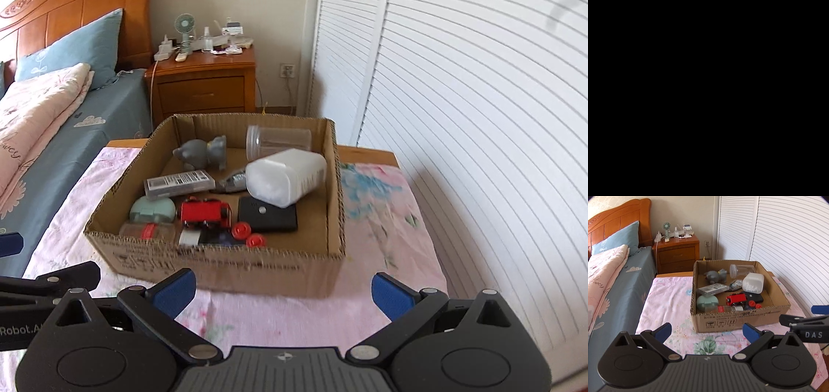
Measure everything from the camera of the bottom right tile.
In the real world, how wide is the toy train at 736,299?
1. 15 mm
2. 123 mm
3. 30 mm
4. 61 mm
Answer: 3
Which object lies further away from the lens, the nightstand at 677,251 or the jar at 741,270?
1. the nightstand
2. the jar
Answer: 1
